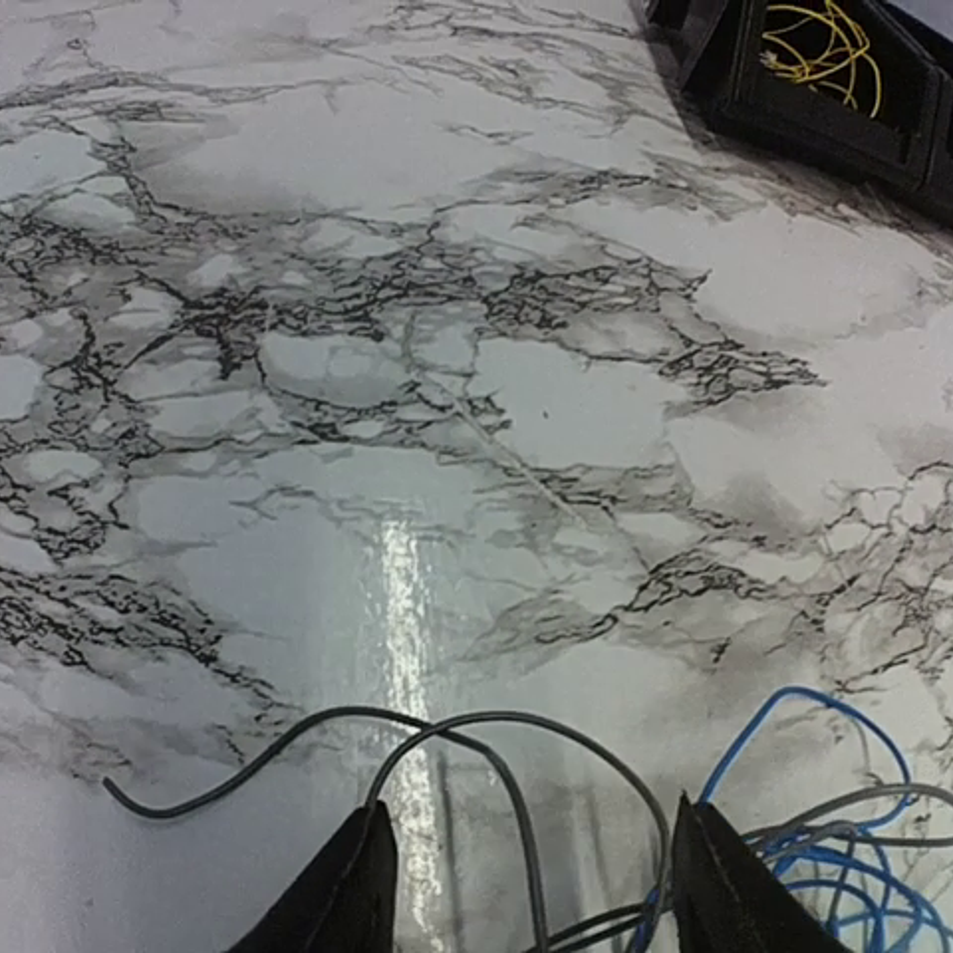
[request] In its own camera frame, must the tool tip rise or drop to point straight at the black bin near 751,104?
[reply] up
[request] Does the black bin near 751,104 lie on the left-hand or right-hand side of the gripper?
[reply] right
[request] Looking down the gripper's axis, how far ahead of the tips is the black bin near 751,104 in mm?
[reply] 236mm
